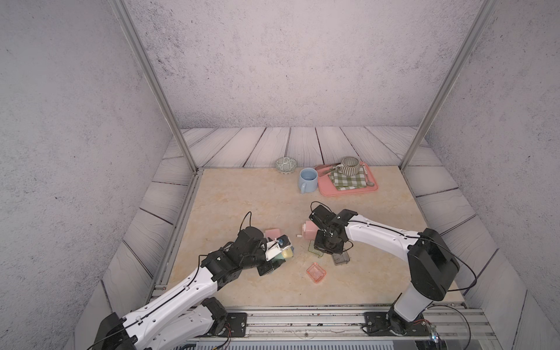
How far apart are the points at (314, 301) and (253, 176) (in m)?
0.684
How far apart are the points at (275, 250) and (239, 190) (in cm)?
55.1
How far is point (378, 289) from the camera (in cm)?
82.2
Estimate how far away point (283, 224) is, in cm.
100.8
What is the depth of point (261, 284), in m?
0.838
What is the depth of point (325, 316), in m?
0.776
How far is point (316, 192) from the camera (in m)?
1.122
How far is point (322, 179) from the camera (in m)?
1.180
